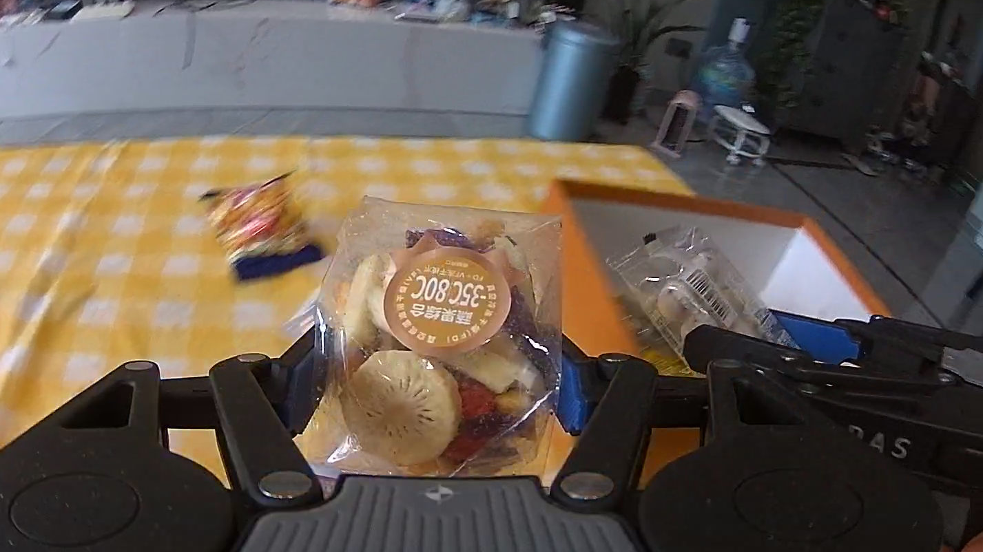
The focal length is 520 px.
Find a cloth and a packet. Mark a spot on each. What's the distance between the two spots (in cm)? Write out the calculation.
Cloth: at (35, 270), depth ≈ 33.3 cm
Packet: at (437, 305), depth ≈ 12.8 cm
Difference across the image ≈ 34.0 cm
Depth difference = 33.3 - 12.8 = 20.5 cm
Straight-line distance = √(difference across the image² + depth difference²) = √(34.0² + 20.5²) = 39.7 cm
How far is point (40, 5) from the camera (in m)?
1.25
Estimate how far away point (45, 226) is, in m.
0.38
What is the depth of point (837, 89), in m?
2.19
